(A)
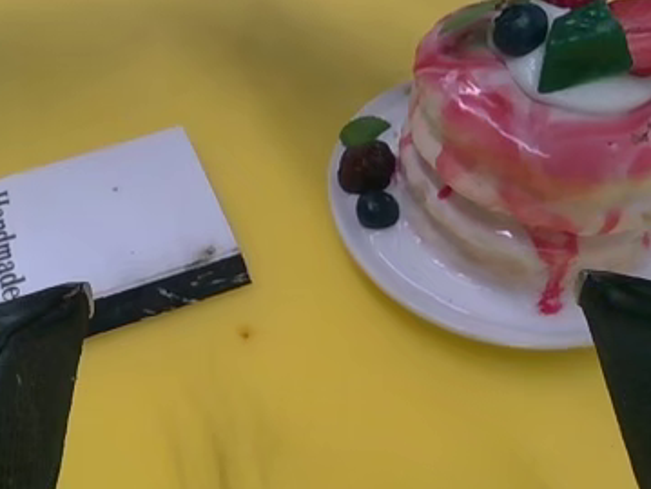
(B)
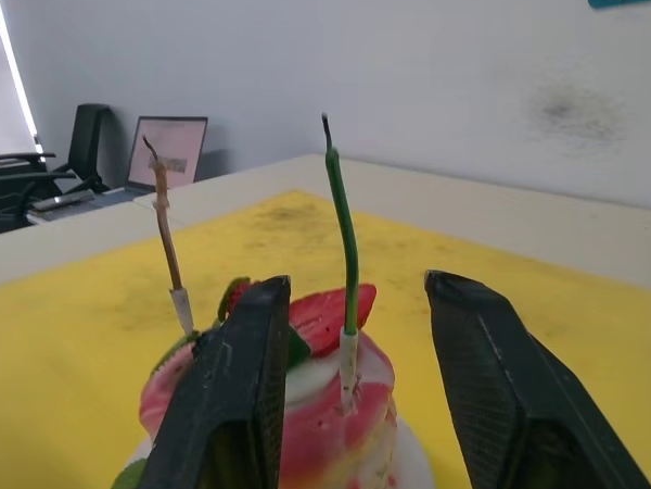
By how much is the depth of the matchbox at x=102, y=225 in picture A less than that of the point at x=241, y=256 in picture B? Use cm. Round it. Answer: 16 cm.
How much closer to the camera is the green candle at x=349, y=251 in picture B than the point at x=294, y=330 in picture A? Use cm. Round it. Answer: 11 cm.
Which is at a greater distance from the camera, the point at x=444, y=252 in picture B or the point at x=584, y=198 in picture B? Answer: The point at x=584, y=198 in picture B.
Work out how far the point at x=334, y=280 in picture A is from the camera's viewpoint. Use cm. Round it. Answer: 24 cm.
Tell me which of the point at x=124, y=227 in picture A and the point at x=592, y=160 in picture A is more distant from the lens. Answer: The point at x=124, y=227 in picture A.
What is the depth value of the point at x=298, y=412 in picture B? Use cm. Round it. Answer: 12 cm.
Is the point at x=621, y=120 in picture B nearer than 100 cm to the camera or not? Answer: Yes.
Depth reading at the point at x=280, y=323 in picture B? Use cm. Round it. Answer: 8 cm.
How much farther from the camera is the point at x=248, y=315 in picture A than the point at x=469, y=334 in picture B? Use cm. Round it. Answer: 15 cm.
